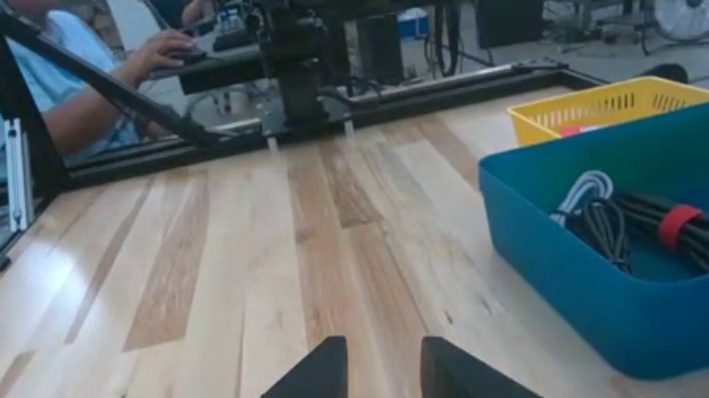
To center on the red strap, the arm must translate right.
